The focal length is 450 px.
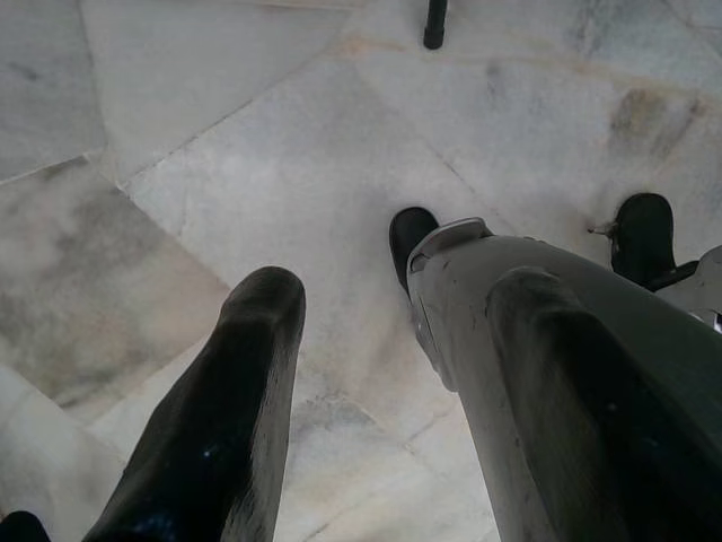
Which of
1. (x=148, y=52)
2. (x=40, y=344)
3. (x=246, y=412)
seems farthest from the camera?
(x=40, y=344)

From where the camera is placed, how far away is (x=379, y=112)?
554mm

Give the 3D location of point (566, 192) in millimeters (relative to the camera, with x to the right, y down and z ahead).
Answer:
(257, -105, 574)

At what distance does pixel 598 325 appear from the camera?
0.076 metres

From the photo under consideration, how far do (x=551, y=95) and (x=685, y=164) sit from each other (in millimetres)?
188

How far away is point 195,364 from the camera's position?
0.068 meters

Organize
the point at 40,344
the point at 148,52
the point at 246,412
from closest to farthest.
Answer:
the point at 246,412
the point at 148,52
the point at 40,344

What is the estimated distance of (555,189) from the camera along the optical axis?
573mm

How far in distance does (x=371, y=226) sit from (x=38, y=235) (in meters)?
0.438

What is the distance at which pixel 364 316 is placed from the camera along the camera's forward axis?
60.6 cm

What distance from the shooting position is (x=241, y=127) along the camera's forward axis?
0.558 m

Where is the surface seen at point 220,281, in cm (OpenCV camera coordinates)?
(-18.7, 0.8, 59.5)

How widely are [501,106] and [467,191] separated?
0.359 ft

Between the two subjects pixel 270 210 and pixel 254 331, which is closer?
pixel 254 331

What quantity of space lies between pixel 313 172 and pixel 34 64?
14.29 inches

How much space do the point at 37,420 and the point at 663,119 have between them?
36.60 inches

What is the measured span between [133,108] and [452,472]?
64.1 cm

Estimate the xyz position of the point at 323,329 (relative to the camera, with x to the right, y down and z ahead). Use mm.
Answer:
(-53, 71, 604)

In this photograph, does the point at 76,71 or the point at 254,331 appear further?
the point at 76,71

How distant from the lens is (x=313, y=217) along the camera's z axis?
58.0 centimetres

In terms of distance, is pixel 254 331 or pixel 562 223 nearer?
pixel 254 331

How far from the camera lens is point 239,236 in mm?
584

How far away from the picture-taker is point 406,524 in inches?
26.03
